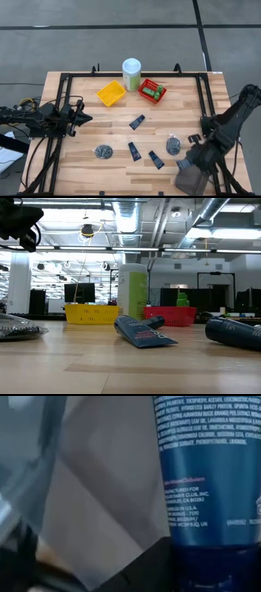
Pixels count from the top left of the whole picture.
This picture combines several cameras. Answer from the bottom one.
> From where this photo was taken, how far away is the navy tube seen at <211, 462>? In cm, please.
7.8cm
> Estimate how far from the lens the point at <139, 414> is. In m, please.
0.248m
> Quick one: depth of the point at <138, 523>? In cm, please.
26.6cm
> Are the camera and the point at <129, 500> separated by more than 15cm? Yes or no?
Yes
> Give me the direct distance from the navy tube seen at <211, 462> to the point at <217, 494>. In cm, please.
0.9cm
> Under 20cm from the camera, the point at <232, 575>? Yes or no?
Yes
